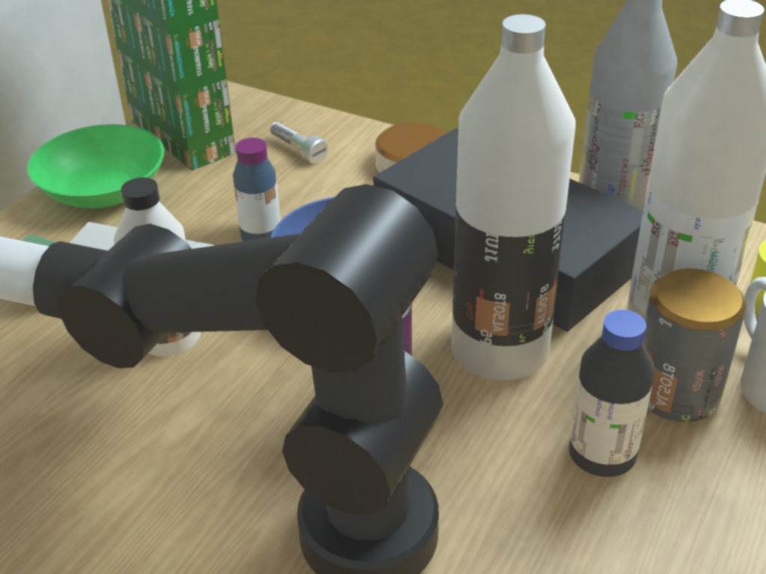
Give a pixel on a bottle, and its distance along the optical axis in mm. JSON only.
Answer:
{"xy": [612, 397], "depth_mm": 755}

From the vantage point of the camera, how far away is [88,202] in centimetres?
106.9

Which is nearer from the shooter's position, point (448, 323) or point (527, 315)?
point (527, 315)

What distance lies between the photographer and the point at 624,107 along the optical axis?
951 mm

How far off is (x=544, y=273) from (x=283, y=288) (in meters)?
0.311

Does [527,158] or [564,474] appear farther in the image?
[564,474]

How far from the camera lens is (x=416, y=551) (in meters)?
0.720

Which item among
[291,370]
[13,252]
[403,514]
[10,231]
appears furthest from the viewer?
[10,231]

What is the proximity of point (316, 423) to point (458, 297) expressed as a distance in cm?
25.9

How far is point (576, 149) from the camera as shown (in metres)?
2.766

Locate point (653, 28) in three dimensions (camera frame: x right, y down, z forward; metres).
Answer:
(0.241, -0.231, 0.918)

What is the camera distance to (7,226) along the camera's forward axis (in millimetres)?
1087

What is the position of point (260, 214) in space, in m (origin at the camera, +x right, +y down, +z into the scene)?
(-0.122, -0.072, 1.030)

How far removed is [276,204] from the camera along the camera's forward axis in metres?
1.038

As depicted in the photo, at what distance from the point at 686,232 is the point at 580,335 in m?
0.156

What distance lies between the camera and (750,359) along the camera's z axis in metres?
0.857

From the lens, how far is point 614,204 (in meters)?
0.987

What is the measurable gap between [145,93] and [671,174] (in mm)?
635
